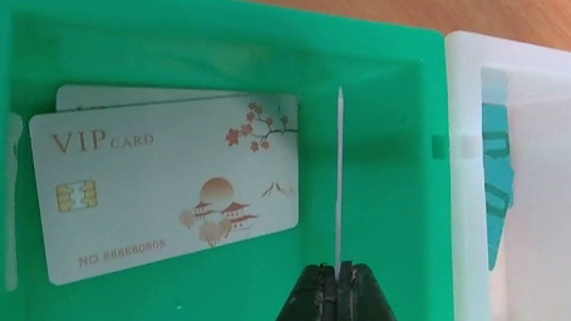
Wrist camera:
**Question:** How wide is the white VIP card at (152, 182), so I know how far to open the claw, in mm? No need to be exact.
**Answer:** 54

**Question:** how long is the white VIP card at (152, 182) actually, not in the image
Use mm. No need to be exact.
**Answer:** 90

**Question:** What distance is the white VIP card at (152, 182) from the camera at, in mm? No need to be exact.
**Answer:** 170

